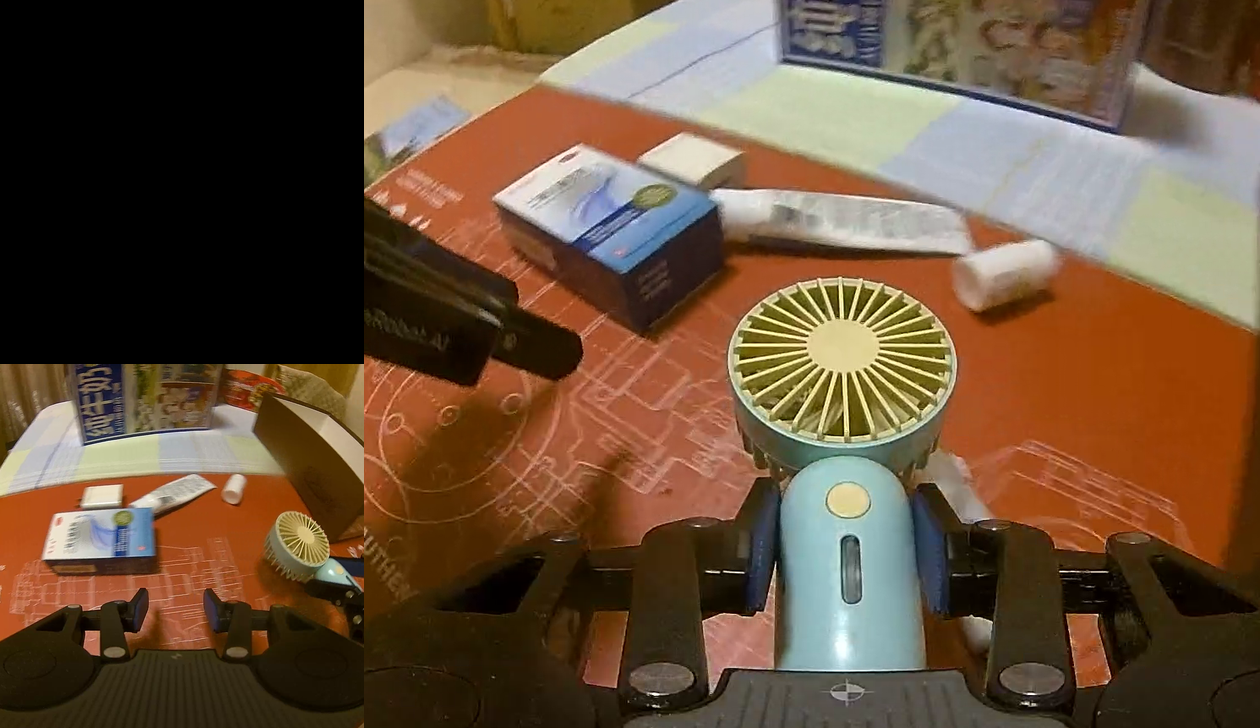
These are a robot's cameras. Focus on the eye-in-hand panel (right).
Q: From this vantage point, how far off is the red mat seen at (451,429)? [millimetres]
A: 254 mm.
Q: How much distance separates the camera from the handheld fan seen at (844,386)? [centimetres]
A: 13.9 cm.
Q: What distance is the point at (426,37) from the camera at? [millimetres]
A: 1338 mm.
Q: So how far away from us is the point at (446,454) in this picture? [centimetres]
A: 24.5 cm.
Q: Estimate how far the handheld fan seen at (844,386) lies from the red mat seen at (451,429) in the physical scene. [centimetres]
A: 20.7 cm.
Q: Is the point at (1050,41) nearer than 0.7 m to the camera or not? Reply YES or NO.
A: YES.
